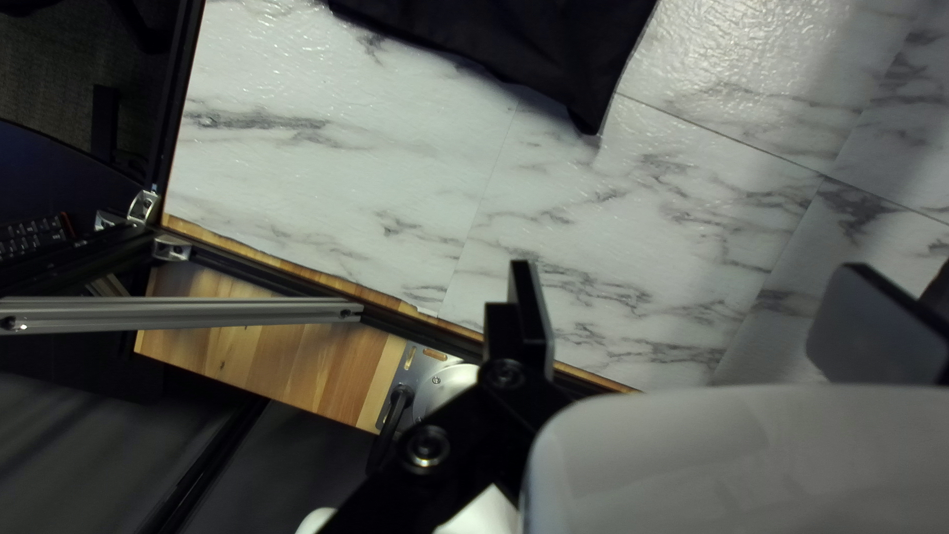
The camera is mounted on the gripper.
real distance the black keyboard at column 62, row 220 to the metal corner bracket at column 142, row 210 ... 31.6 cm
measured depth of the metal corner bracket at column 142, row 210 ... 54.1 cm
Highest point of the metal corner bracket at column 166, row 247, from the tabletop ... 3.1 cm
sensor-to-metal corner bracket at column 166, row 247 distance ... 53.0 cm
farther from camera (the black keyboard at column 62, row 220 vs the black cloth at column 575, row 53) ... the black keyboard
